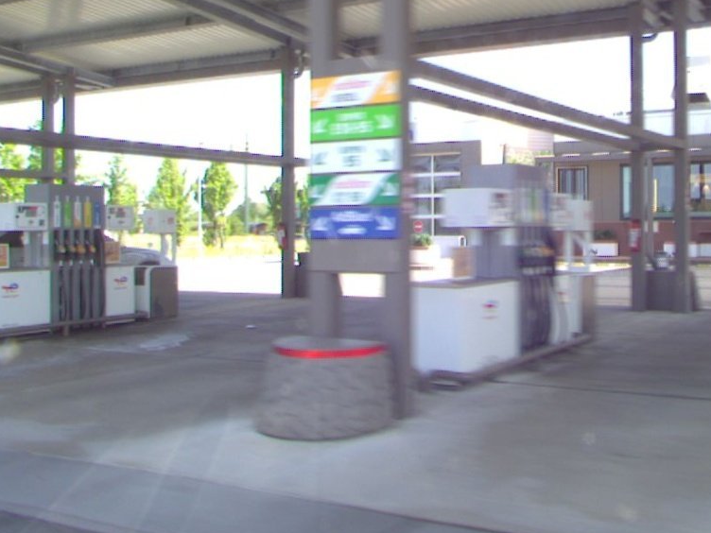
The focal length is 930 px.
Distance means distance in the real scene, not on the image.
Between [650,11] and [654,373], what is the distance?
7.69 m

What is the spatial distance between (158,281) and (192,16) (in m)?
5.70

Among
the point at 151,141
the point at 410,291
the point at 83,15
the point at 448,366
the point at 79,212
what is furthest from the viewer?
the point at 83,15

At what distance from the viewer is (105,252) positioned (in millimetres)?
13773

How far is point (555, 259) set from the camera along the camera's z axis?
9.64 m

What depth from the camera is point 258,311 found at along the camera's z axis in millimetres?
15918

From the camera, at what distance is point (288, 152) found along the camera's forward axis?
59.2 feet

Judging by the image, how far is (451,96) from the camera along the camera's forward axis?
359 inches

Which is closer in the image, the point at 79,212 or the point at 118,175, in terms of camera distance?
the point at 79,212

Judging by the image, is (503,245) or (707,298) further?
(707,298)

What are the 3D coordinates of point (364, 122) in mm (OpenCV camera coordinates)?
(85, -1093, 7290)

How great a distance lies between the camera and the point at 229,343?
471 inches

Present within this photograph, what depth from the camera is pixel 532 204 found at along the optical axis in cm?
946

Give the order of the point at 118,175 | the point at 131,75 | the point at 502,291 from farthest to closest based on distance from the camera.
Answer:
the point at 118,175, the point at 131,75, the point at 502,291

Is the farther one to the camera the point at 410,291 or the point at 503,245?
the point at 503,245

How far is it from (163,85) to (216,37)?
129 inches

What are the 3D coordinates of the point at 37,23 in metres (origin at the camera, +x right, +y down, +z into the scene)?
(-6.26, -4.68, 19.19)

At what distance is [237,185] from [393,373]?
1848 inches

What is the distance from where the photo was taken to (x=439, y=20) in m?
17.0

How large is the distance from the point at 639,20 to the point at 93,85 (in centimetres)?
1365

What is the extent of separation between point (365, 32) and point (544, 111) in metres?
9.24

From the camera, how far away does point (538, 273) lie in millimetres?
9554

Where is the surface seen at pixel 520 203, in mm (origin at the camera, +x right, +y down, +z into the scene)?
(1665, -604, 9190)
